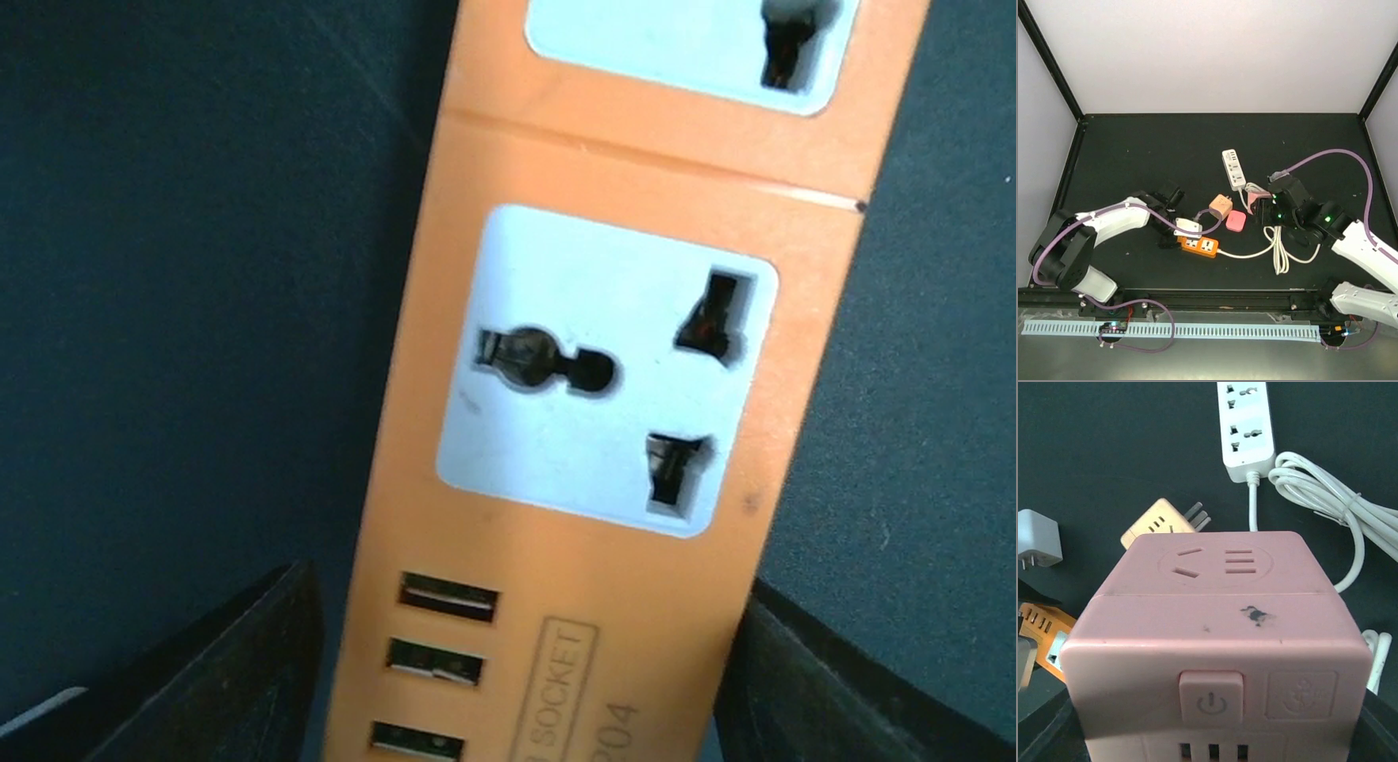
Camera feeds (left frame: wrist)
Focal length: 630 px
[INFO] fingertips to the orange plastic power strip at pixel (636,164): 2.6 inches
